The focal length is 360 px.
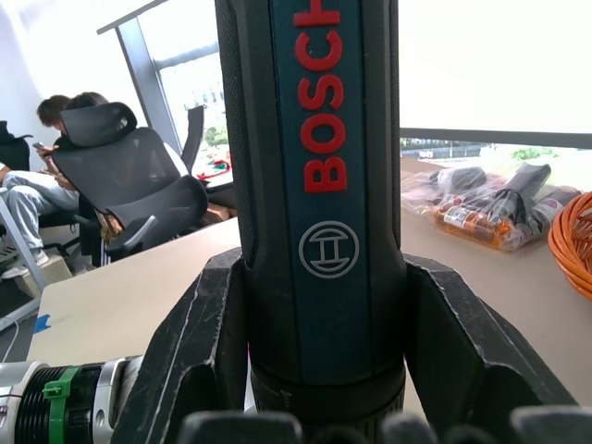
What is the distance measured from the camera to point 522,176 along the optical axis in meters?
0.500

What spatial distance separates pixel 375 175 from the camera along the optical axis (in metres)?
0.067

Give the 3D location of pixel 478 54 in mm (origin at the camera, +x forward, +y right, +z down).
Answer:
(792, 403, -364)

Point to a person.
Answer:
[52, 185]

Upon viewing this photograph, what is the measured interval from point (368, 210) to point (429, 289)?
21 millimetres

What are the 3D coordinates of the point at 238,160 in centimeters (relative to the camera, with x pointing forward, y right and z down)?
(7.0, -1.1, -1.1)

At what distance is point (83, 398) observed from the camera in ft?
0.703

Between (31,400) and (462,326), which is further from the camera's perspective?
(31,400)

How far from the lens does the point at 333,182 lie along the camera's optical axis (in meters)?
0.066

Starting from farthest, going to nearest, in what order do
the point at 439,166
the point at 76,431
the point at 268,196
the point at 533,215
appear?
1. the point at 439,166
2. the point at 533,215
3. the point at 76,431
4. the point at 268,196

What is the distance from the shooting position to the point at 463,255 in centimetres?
46.0

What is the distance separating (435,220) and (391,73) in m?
0.513

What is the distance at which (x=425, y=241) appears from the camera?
510 millimetres

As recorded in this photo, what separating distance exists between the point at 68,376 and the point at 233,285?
21.4 centimetres

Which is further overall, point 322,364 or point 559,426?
point 322,364

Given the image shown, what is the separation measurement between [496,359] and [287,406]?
46mm

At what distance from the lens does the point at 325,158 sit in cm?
6.5

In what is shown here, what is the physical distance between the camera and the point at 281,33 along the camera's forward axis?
0.201 ft
